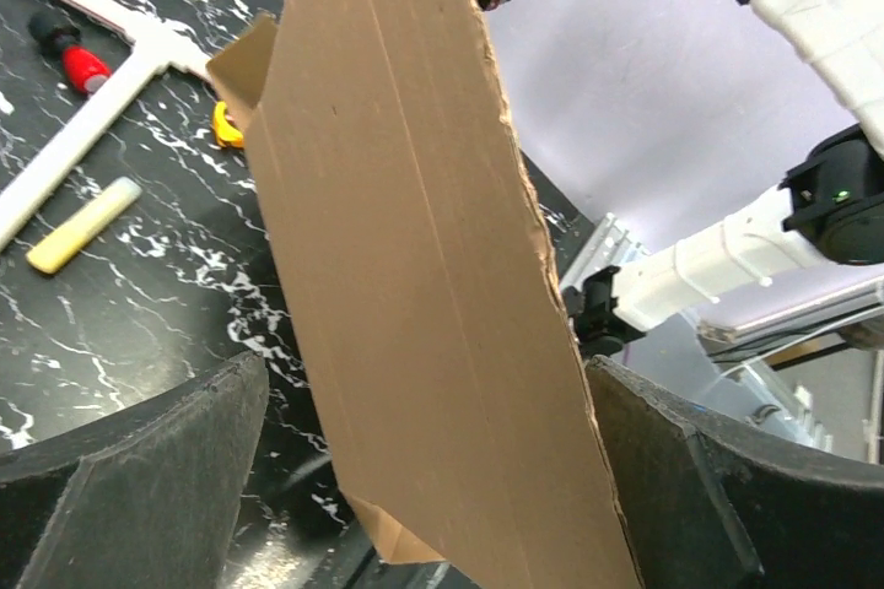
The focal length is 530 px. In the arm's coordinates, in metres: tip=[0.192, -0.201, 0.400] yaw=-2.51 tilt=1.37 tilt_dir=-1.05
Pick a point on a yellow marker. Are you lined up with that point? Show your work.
Yellow marker: pixel (55, 250)
Spot straight below the gripper: (204, 498)
Error right in the image ≈ -0.159 m
Error up in the image ≈ 0.189 m
Image right, in the arm's axes = (cos(yaw), sin(yaw)) = (cos(-2.51), sin(-2.51)) = (-0.807, -0.590)
Image up, in the arm's axes = (-sin(yaw), cos(yaw)) = (0.590, -0.807)
Move = error right × image right + error up × image up = -0.159 × (-0.807, -0.590) + 0.189 × (0.590, -0.807) = (0.240, -0.059) m
Goal = tip + move = (0.192, -0.201) + (0.240, -0.059) = (0.432, -0.260) m
Distance to move = √(0.240² + (-0.059)²) = 0.247 m
Lined up (within 0.02 m)? 0.247 ≥ 0.02, so no
